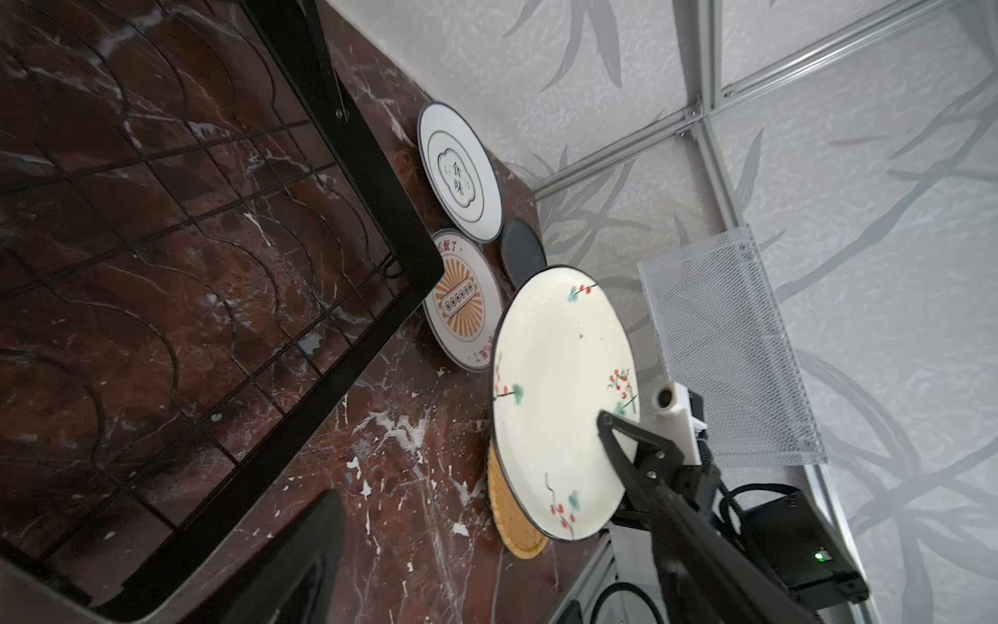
> how much do we shift the wrist sideways to center the fingers on the sunburst plate at 463,302
44 mm to the left.
> After a 200 mm push forward along its pointing axis, is the end effector still shy of the sunburst plate at 463,302? (Y/N)
Y.
